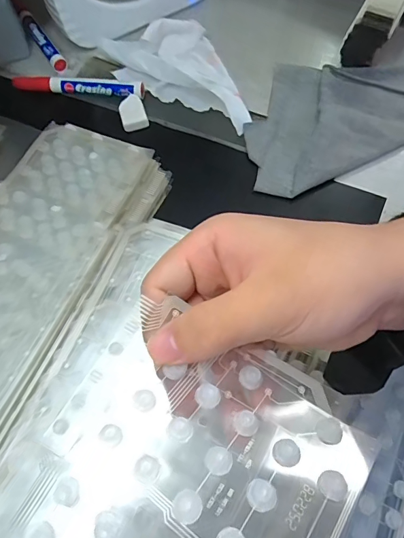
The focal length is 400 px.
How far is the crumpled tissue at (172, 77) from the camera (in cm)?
41.3
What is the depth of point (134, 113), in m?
0.39
